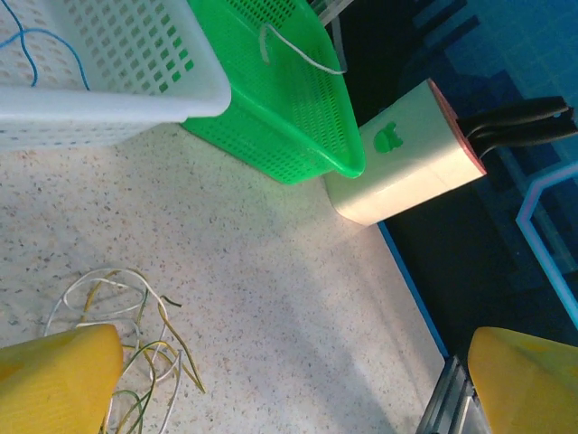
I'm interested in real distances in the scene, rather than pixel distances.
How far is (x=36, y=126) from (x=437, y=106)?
43.7 centimetres

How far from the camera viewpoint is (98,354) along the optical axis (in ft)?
0.277

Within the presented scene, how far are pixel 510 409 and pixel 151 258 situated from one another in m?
0.251

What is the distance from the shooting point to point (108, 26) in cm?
28.4

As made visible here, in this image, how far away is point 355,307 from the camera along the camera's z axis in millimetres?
466

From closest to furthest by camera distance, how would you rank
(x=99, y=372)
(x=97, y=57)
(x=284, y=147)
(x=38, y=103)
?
1. (x=99, y=372)
2. (x=38, y=103)
3. (x=97, y=57)
4. (x=284, y=147)

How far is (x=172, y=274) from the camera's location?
0.924 feet

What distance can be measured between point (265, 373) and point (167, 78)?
25.9 centimetres

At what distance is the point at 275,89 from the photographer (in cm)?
56.4

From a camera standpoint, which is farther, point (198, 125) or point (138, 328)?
point (198, 125)

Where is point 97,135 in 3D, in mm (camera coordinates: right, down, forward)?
(-133, -56, 242)

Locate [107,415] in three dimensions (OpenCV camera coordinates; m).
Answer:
(-0.106, 0.116, 0.203)

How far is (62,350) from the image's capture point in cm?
7.5

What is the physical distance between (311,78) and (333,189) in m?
0.183

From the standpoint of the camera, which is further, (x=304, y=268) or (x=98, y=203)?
(x=304, y=268)

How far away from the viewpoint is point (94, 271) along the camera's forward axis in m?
0.236

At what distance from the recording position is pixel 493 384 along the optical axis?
8.3 centimetres
